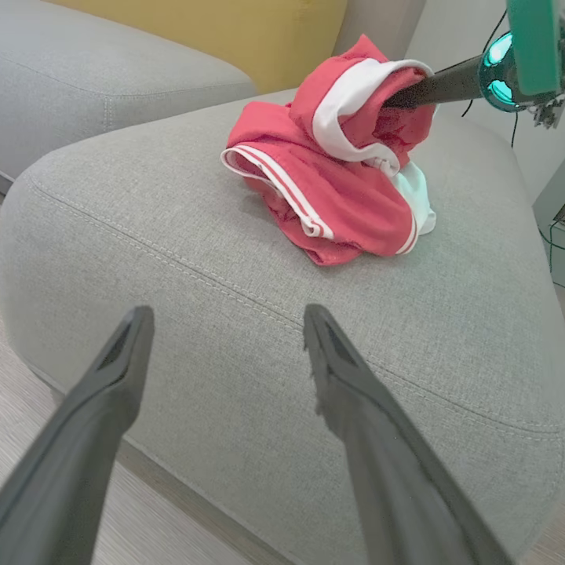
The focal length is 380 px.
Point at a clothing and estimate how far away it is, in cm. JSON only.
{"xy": [315, 151], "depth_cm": 30.2}
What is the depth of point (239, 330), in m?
0.286
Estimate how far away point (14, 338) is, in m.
0.441
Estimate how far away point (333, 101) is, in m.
0.269
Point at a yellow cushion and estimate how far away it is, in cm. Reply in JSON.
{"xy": [270, 36], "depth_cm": 99.0}
